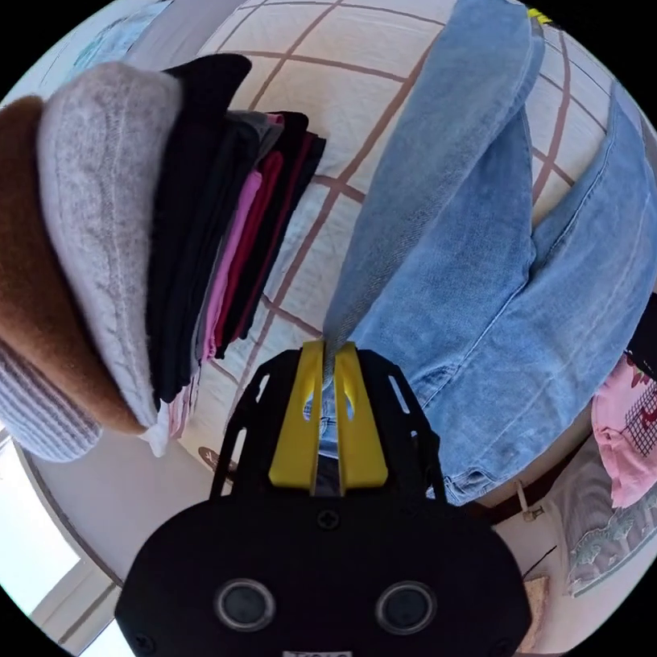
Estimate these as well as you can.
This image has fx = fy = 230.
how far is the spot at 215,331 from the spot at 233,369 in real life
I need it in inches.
6.0 in
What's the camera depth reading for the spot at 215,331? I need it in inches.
16.3 in
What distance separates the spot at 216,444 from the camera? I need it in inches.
27.4 in
